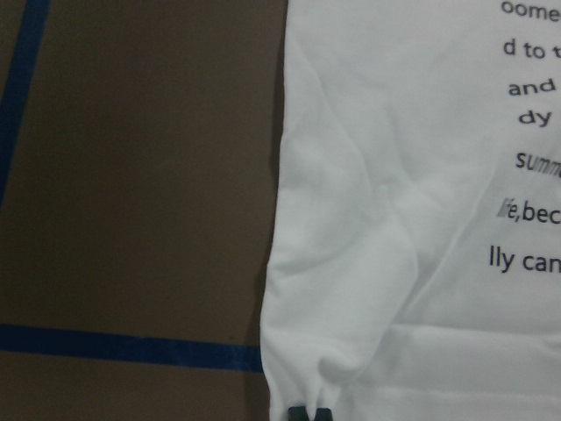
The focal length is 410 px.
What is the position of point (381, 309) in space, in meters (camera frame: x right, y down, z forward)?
(0.040, 0.039, 0.163)

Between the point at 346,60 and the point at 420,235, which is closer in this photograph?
the point at 420,235

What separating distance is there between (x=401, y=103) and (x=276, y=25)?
0.069 m

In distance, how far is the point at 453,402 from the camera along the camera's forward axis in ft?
0.553

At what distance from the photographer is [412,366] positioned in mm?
166

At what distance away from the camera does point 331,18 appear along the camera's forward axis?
0.192 m

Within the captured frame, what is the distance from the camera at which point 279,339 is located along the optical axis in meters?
0.159

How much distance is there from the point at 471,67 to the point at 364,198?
8.7cm

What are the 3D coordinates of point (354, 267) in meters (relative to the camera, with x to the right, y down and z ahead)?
(0.030, 0.022, 0.167)

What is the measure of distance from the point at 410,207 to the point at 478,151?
41mm

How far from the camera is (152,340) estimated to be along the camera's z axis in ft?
0.537

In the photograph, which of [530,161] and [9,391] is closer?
[9,391]

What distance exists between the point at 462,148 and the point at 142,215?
0.467 ft

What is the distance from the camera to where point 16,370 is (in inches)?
6.15

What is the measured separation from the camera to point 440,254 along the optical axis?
16.9 cm

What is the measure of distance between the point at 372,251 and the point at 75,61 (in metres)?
0.152

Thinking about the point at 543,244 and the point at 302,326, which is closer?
the point at 302,326

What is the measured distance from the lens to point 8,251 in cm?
16.3

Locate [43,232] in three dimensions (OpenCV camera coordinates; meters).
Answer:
(-0.097, 0.008, 0.165)

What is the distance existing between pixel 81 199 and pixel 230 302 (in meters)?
0.075

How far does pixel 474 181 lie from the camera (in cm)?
17.4
